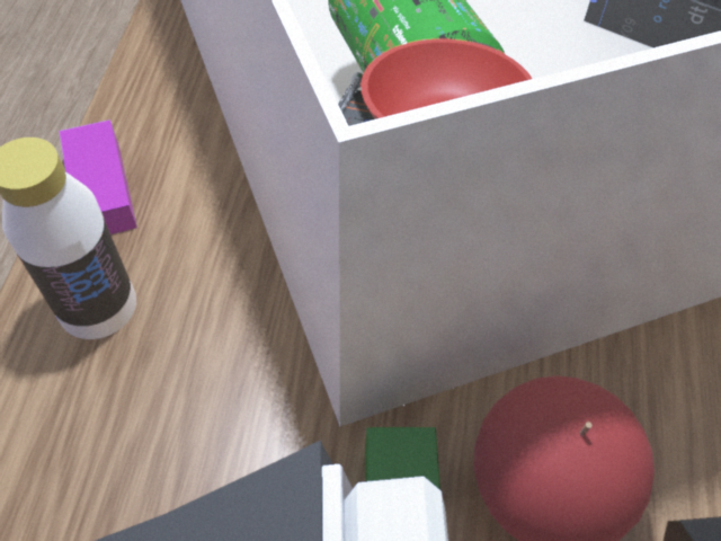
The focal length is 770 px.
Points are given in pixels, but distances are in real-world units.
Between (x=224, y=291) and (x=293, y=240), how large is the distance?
9.4cm

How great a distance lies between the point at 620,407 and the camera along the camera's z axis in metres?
0.346

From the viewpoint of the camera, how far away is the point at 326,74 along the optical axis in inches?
21.63

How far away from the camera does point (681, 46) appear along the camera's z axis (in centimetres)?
25.0

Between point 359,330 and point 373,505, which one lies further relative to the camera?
point 359,330

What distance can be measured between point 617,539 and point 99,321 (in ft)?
0.928

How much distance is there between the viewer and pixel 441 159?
0.249 meters

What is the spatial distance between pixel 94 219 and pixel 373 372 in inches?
6.03

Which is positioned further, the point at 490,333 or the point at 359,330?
the point at 490,333

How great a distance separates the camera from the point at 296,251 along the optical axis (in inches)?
14.81

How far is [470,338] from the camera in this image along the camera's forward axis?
376mm

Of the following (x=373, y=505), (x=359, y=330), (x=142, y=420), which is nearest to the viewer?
(x=373, y=505)

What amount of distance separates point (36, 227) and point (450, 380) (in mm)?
219

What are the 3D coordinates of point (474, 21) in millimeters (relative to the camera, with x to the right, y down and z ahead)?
(61, -133, 414)

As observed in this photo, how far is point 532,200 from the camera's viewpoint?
29.0 cm

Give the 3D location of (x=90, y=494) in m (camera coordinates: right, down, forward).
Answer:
(-0.135, 0.112, 0.387)

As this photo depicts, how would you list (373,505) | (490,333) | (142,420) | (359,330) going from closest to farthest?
(373,505) < (359,330) < (490,333) < (142,420)

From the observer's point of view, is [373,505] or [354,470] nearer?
[373,505]

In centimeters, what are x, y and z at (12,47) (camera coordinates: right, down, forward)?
(-64.8, -41.5, 144.1)

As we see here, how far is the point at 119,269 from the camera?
0.414 m

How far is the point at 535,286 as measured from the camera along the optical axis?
35.4cm

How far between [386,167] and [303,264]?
0.132 metres

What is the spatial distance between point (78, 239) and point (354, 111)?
200 millimetres
